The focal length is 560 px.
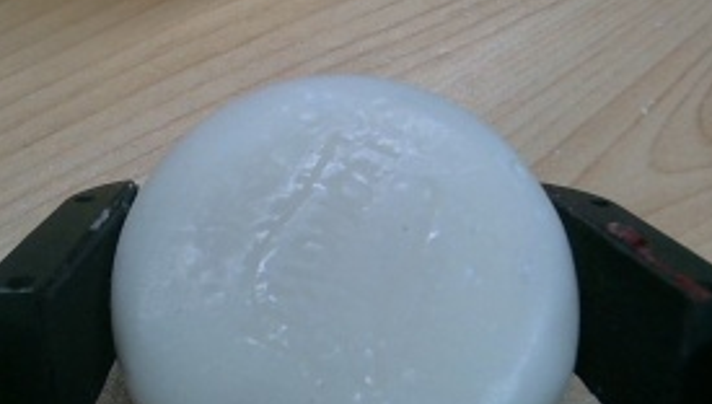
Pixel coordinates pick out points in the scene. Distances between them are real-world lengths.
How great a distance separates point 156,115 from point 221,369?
0.241ft

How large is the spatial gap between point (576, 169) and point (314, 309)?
0.080m

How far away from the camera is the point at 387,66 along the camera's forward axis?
0.133 meters

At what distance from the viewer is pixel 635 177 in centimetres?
12.8

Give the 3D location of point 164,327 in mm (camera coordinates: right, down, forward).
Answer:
(-24, 16, 68)

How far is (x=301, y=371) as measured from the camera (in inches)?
2.64

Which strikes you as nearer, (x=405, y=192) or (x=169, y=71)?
(x=405, y=192)

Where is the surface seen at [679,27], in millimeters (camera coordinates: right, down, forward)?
(79, -43, 148)

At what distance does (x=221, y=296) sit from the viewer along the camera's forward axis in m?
0.070

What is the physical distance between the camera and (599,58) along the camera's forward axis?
141mm

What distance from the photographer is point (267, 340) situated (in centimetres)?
6.8

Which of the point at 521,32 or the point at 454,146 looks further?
the point at 521,32

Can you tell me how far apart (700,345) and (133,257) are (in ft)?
0.229

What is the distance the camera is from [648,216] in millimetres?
125

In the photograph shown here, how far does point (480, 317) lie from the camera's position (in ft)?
0.236

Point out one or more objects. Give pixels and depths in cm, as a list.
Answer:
- smooth white rounded ball (348, 291): 7.1 cm
